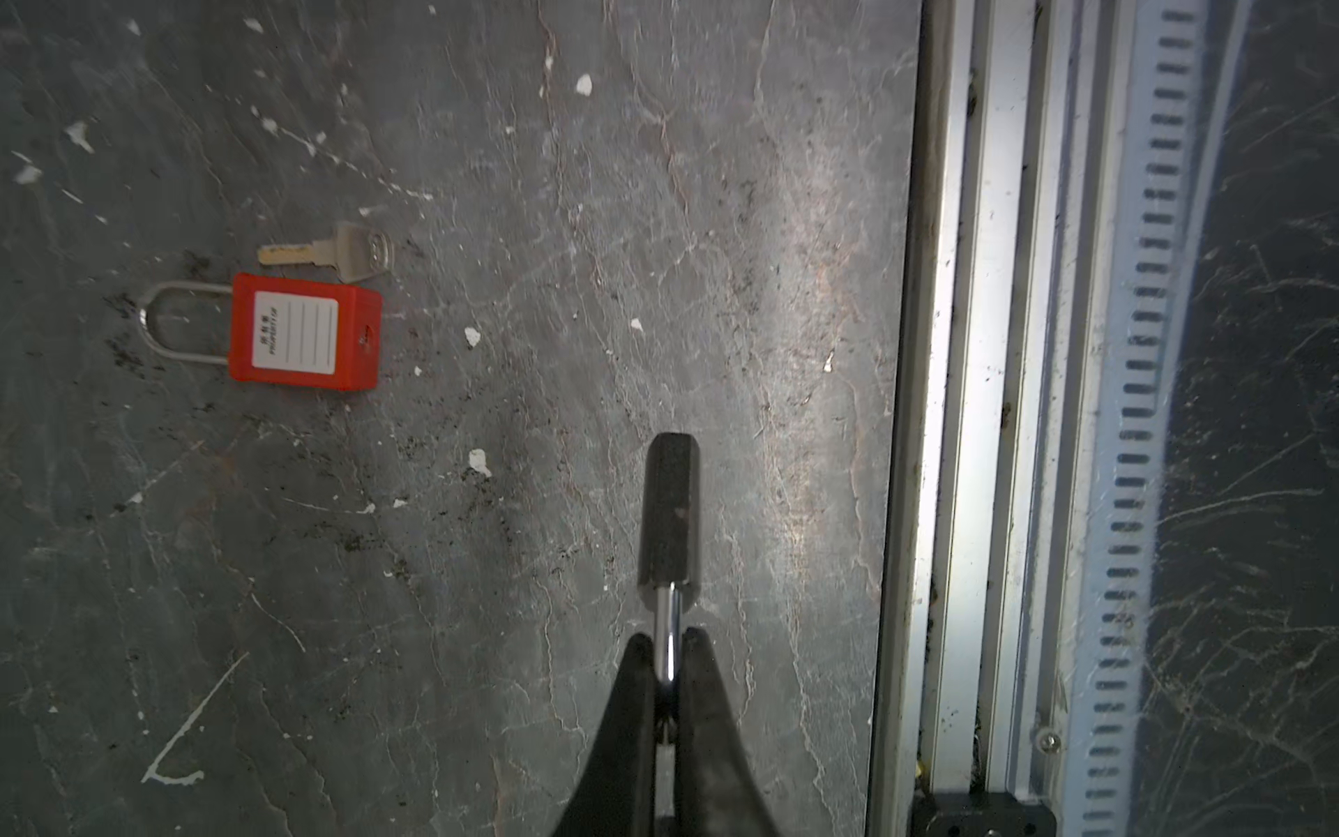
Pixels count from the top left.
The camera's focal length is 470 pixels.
Input: What is the direct line distance between the small key at (356, 251) and the red padlock at (304, 326)?
Output: ~37 mm
Input: Quick one: depth of the small key at (356, 251)?
Output: ~197 mm
Input: Report the depth value at the red padlock.
Output: ~181 mm
Input: How long is it, the red padlock?
Output: ~100 mm
